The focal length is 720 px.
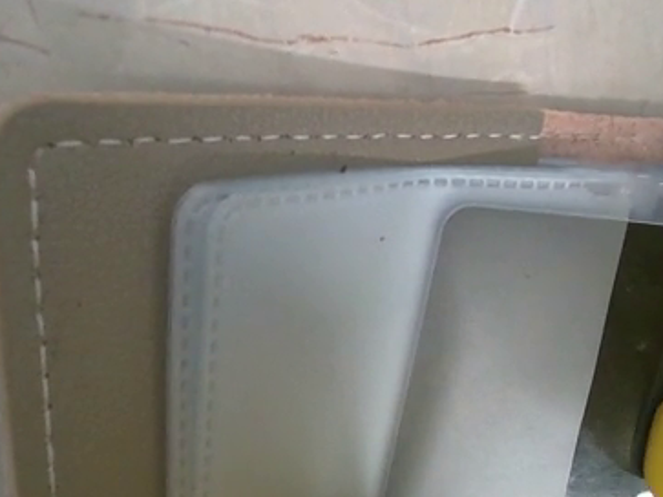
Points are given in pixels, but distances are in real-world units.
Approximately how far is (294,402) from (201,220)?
2.3 cm

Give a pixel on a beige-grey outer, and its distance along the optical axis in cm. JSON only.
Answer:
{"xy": [94, 421], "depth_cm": 7.1}

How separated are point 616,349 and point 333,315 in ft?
0.139

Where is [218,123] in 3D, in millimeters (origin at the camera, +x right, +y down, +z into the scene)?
(-10, -11, 68)

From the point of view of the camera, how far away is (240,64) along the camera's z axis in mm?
69

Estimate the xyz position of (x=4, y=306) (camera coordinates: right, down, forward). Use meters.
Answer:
(-0.029, 0.005, 0.065)

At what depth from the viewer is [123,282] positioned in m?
0.068

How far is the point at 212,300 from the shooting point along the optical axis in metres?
0.072

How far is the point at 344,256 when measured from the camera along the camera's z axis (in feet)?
0.249

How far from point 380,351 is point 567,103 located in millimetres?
37

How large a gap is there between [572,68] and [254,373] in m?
0.051

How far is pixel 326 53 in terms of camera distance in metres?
0.072

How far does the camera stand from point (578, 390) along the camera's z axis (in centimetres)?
9.5

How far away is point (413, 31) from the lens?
7.5cm

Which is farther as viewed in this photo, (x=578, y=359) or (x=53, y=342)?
(x=578, y=359)

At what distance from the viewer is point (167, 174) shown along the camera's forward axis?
0.220 ft

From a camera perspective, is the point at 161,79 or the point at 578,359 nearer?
the point at 161,79
